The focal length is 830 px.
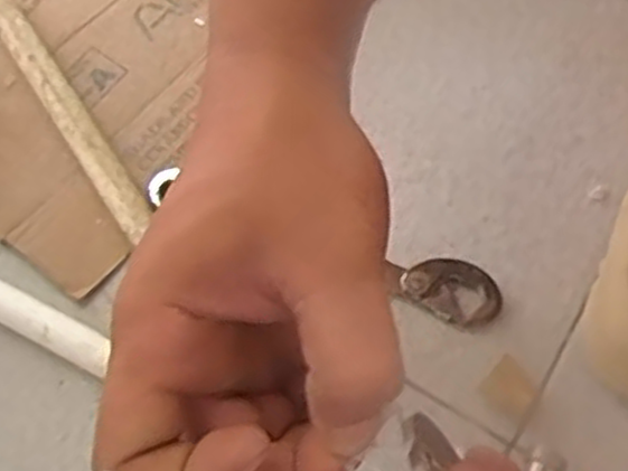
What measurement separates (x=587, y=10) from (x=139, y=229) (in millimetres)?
324

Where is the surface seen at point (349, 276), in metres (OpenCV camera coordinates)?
(0.010, 0.011, 0.220)

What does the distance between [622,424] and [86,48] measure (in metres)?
0.393

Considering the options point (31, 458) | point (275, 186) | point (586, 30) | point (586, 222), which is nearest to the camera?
point (275, 186)

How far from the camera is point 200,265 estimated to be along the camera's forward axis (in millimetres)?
223

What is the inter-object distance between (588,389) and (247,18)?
0.292 m

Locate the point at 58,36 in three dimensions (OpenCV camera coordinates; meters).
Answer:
(-0.169, -0.132, 0.540)

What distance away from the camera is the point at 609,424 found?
43.6cm

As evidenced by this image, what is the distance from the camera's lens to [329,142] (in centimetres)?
23.9

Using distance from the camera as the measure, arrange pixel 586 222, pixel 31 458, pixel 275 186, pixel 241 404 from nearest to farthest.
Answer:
pixel 275 186 → pixel 241 404 → pixel 31 458 → pixel 586 222

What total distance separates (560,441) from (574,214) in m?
0.131

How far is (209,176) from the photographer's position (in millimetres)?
228

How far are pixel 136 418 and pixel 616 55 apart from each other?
419mm

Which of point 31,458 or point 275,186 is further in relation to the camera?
point 31,458

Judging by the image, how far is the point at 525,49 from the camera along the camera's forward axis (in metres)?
0.531

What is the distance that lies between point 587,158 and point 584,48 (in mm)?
83

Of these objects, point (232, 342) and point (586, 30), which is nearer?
point (232, 342)

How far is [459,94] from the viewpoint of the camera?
20.44 inches

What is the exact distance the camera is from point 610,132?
500 millimetres

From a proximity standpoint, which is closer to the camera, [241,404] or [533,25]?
[241,404]

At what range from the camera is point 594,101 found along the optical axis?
1.672 feet

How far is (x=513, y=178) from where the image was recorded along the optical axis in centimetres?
49.4

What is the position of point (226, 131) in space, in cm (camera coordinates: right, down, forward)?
(-2.5, -3.0, 23.5)
